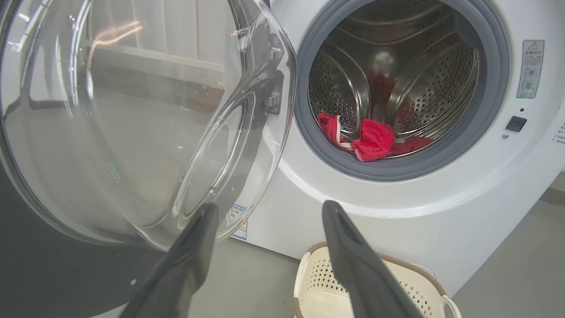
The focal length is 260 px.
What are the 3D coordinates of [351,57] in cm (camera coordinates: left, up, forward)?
(-19.1, 28.1, 77.1)

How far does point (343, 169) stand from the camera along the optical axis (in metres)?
0.560

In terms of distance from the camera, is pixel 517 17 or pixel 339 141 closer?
pixel 517 17

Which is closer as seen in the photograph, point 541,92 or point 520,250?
point 541,92

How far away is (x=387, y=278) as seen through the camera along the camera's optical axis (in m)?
0.069

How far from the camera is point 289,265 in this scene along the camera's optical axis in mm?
695

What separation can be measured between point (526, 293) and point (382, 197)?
0.607m

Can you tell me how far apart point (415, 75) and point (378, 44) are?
0.446 feet

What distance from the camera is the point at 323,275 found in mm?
631

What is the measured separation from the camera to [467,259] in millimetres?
547

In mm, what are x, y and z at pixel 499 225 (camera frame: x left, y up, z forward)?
(-411, -125, 494)

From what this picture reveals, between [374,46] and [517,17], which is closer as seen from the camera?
[517,17]

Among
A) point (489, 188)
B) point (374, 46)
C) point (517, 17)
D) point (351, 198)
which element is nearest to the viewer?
point (517, 17)

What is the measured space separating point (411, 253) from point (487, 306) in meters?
0.332

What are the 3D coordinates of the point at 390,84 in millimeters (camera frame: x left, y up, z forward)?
(-307, 210, 784)

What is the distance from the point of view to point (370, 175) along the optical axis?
0.548 m

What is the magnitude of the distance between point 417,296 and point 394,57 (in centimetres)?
60.8

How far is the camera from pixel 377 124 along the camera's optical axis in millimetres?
608

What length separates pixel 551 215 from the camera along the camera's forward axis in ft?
3.643

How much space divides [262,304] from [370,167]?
1.320 feet

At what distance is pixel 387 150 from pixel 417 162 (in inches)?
3.06

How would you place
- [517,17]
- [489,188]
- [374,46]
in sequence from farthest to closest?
[374,46] → [489,188] → [517,17]

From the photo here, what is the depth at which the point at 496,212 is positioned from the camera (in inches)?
19.09
